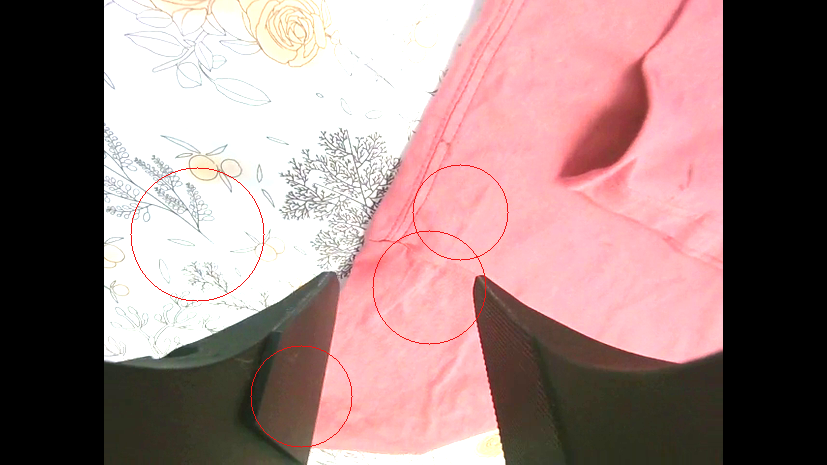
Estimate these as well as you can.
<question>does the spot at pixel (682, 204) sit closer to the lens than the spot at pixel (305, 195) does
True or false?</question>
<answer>False</answer>
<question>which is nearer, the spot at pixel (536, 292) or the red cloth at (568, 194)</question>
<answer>red cloth at (568, 194)</answer>
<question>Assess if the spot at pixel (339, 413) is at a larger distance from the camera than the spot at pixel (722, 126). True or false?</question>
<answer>True</answer>
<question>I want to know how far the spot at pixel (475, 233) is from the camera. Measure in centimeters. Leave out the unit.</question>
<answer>20.2</answer>
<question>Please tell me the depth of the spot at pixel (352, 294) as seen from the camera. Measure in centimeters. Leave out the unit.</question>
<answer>20.6</answer>
